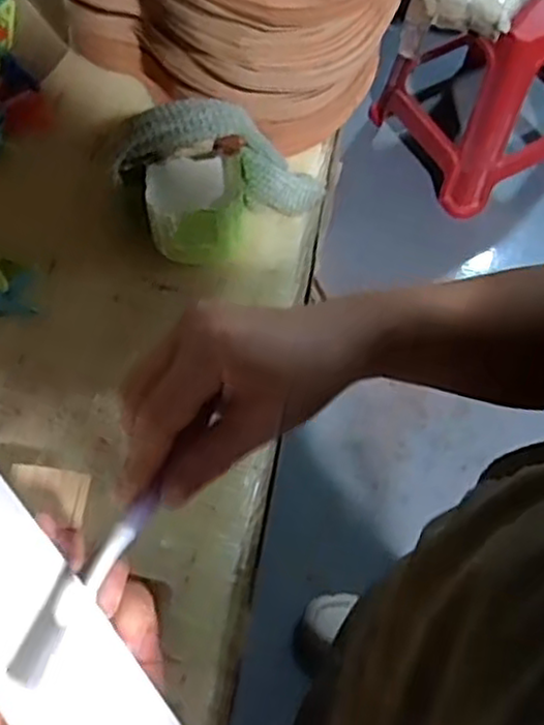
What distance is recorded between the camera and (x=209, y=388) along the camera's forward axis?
338 millimetres

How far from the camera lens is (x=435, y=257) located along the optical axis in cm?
180.2

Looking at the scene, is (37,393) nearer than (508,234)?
Yes

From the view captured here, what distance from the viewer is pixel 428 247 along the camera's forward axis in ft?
5.861

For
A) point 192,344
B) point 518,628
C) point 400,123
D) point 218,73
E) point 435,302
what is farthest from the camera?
point 400,123

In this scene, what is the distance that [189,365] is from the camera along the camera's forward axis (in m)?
0.336

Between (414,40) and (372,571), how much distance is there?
0.948 meters

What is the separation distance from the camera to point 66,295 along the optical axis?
0.639 m

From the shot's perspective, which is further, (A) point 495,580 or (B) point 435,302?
(B) point 435,302

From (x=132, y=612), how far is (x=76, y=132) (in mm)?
498

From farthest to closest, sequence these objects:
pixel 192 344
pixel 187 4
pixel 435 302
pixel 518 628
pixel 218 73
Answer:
pixel 218 73 → pixel 187 4 → pixel 435 302 → pixel 192 344 → pixel 518 628

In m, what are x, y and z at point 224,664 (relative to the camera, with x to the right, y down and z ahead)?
(-0.032, 0.207, 0.546)

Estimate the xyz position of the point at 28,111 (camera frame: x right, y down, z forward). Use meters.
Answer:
(-0.236, -0.245, 0.699)

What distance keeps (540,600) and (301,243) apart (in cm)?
46.0

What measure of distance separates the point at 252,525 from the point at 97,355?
0.630ft

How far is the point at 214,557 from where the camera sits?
1.861 feet

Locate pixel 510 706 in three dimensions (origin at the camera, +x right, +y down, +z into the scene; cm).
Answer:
(7.8, 11.1, 25.6)

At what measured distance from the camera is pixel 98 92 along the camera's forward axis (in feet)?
2.405

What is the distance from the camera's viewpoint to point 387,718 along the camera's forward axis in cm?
34.5

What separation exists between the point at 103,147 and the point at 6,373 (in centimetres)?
23.1

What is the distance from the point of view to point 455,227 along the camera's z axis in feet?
5.744

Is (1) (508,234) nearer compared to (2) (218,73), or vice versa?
(2) (218,73)

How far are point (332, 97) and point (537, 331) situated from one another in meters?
0.355
